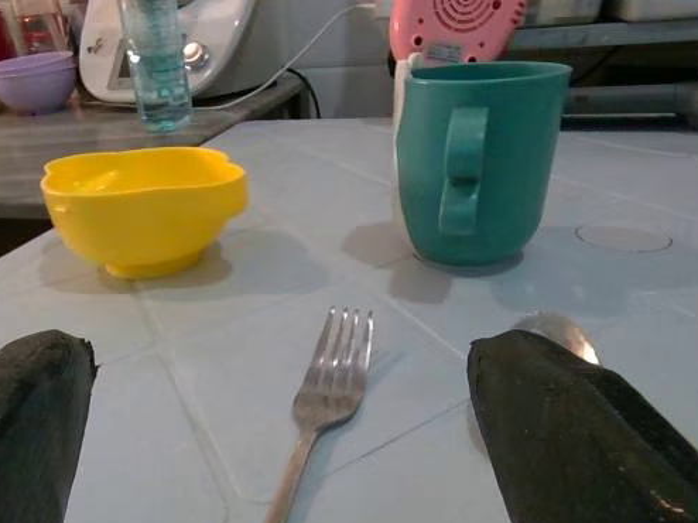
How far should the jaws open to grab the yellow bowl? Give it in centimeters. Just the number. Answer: 10.3
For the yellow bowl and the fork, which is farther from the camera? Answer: yellow bowl
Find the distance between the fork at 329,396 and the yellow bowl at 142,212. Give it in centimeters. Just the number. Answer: 14.2
